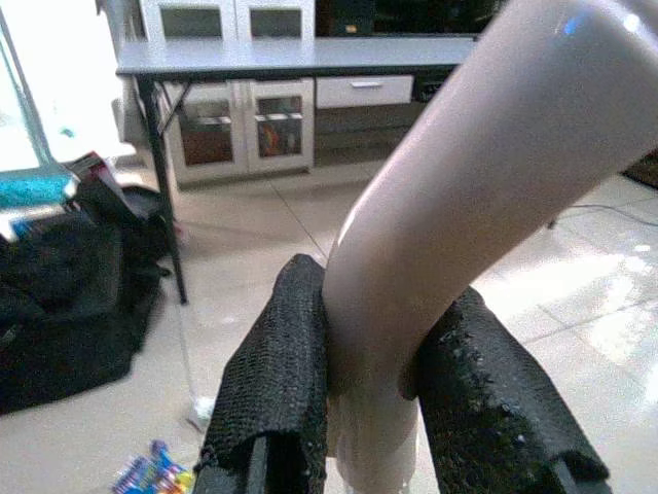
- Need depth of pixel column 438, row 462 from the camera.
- ~0.065 m
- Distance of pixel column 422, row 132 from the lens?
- ~0.064 m
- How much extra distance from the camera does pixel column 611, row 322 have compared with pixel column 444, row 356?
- ~1.078 m
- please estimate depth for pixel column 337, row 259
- ~0.071 m
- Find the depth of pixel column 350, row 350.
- ~0.072 m
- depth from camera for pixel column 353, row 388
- ~0.077 m
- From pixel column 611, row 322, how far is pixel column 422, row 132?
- ~1.338 m
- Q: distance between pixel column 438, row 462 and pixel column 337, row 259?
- ~0.035 m
